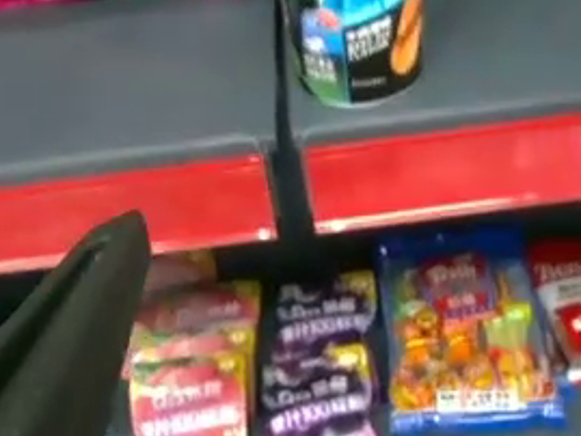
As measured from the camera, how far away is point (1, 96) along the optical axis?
0.398m

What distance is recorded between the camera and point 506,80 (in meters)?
0.336

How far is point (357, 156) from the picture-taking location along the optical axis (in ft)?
1.060

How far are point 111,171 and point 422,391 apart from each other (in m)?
0.417

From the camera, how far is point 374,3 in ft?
1.008

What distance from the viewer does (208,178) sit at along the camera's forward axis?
332 mm

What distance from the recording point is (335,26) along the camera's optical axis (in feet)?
1.036

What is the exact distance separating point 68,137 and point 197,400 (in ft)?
1.288

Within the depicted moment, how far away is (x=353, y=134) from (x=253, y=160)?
47mm

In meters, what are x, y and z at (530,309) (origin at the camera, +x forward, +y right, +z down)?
(0.696, 0.244, 0.094)

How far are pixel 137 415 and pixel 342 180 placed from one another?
0.451 metres

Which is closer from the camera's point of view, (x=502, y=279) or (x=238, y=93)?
(x=238, y=93)

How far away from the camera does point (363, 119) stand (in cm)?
33.0

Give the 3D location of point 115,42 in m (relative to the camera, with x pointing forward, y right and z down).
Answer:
(0.424, -0.098, -0.099)

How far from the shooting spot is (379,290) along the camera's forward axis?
75.5cm

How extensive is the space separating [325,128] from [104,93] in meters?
0.125

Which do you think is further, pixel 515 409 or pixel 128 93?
pixel 515 409

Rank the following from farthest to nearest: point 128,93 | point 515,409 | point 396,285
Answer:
point 396,285 → point 515,409 → point 128,93

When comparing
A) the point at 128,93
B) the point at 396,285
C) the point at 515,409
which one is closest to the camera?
the point at 128,93

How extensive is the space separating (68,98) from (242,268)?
0.448m

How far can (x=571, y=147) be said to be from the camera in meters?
0.318

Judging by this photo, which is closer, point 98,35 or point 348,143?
point 348,143

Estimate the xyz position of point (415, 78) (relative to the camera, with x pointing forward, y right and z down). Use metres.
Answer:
(0.347, 0.061, -0.067)
